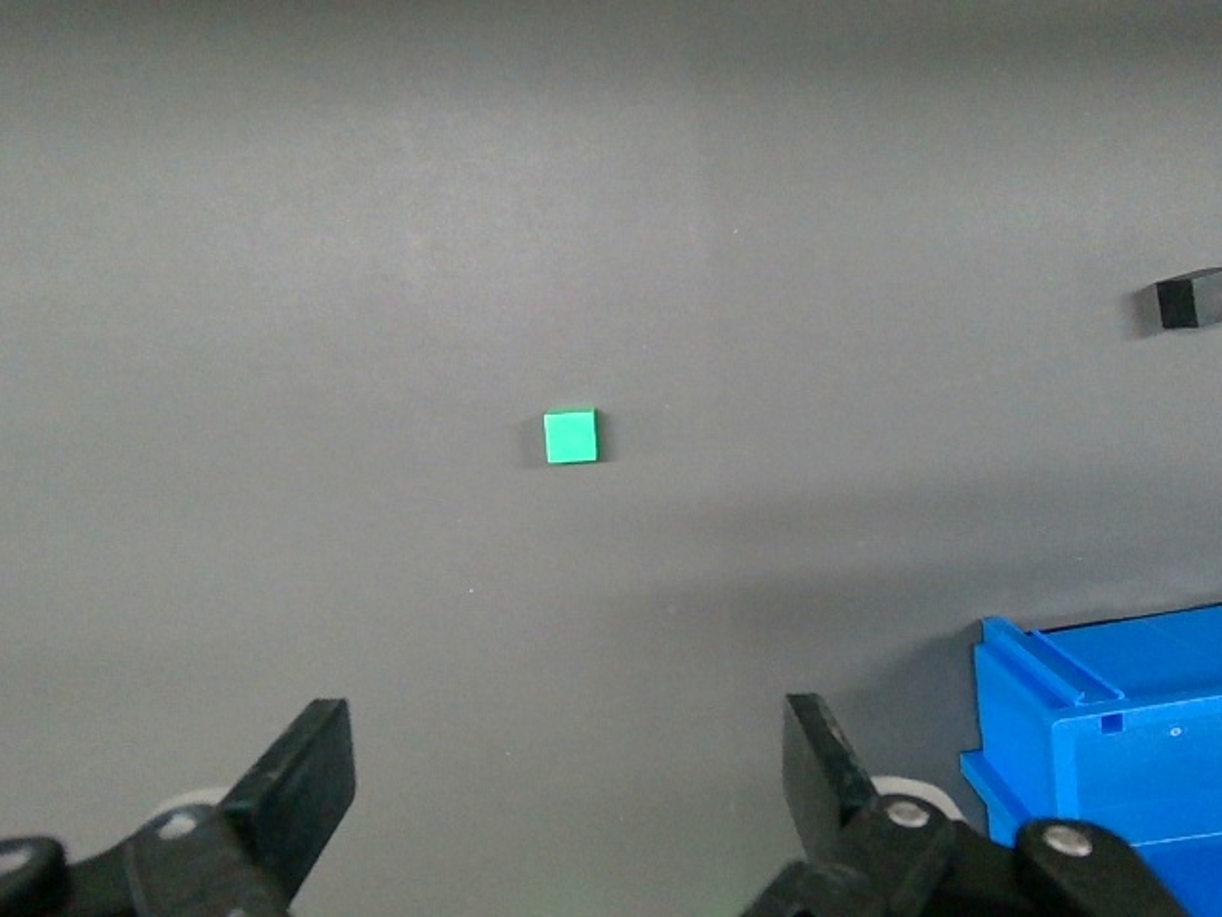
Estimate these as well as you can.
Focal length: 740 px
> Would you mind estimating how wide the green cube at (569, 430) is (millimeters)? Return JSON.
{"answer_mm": 37}
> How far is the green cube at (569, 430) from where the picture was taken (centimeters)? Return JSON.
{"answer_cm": 53.1}
